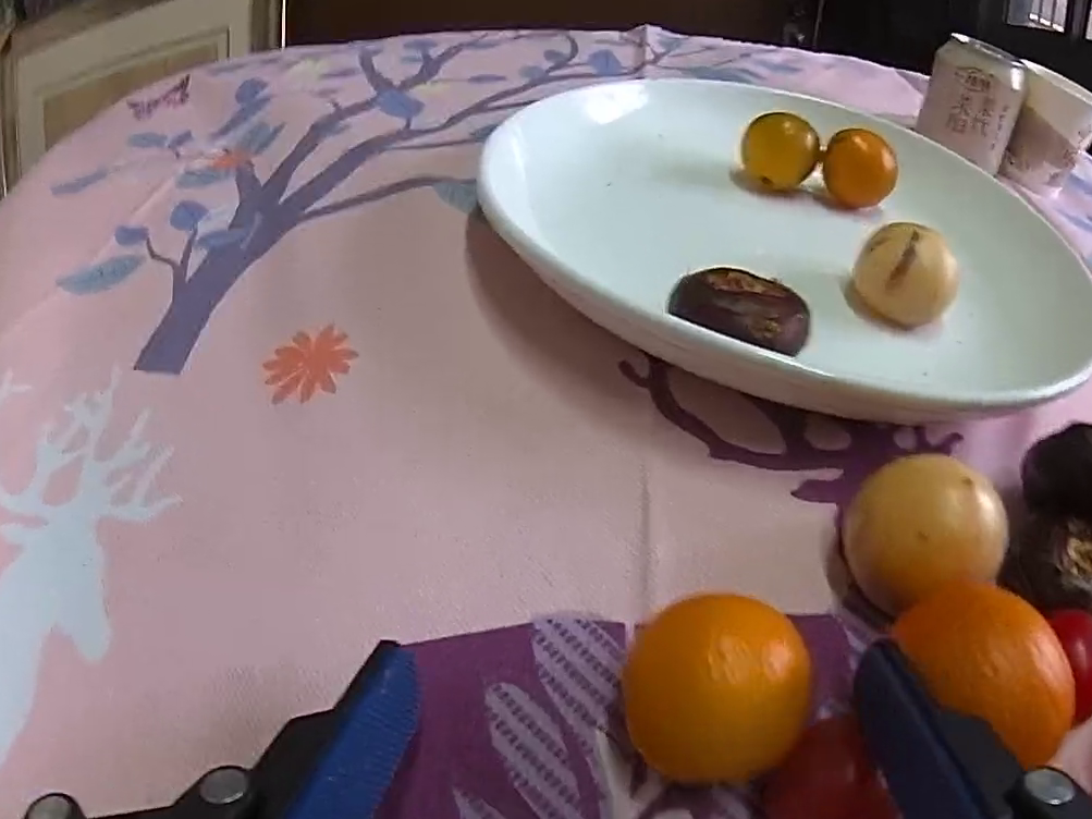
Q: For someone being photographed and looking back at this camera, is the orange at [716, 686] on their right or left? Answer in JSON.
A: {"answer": "left"}
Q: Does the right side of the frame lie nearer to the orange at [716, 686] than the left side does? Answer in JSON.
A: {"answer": "yes"}
